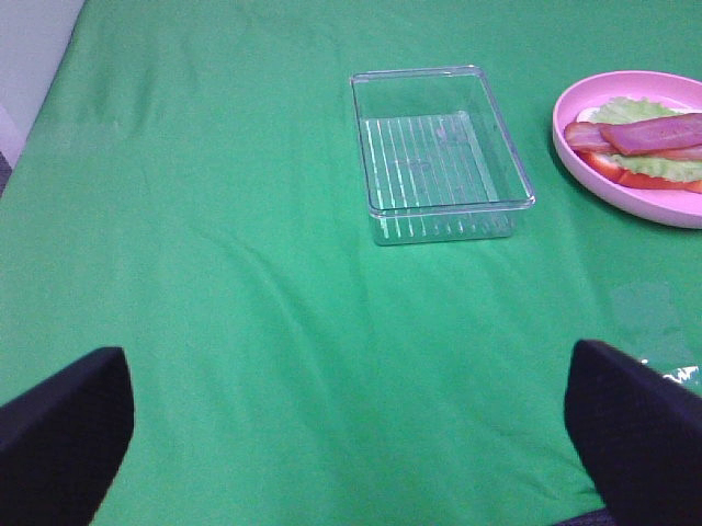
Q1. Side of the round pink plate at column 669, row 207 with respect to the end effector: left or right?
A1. I'm going with right.

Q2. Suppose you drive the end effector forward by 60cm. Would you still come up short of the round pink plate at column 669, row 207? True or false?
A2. false

